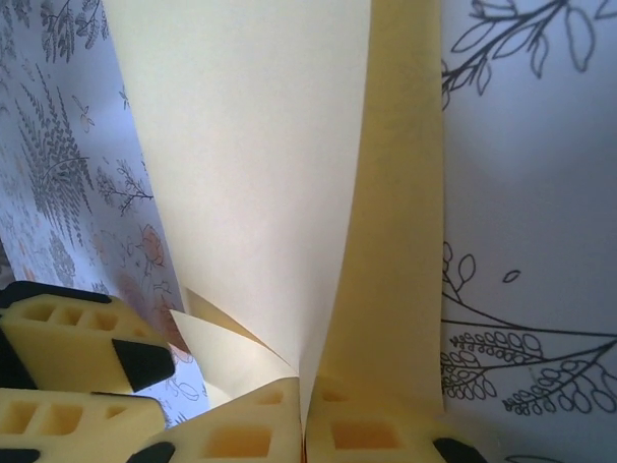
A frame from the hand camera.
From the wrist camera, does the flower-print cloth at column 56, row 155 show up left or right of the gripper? Left, no doubt.
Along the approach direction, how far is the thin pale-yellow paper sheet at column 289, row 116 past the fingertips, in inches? Around 0.6 inches to go.
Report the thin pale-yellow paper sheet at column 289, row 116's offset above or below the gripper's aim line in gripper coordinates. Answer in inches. You'd move 2.4 inches up.
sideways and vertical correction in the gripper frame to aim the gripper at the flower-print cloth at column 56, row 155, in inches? It's 5.3 inches left and 0.9 inches up in the gripper's frame.
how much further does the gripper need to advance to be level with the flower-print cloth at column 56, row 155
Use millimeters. That'd be 151 millimeters.
